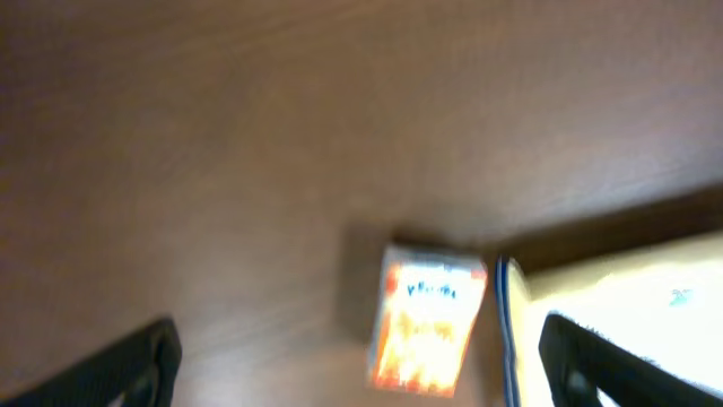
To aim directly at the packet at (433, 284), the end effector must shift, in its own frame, down.
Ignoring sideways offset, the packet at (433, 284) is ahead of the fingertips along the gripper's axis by 0.08 metres.
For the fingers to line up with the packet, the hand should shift 0.04 metres right.
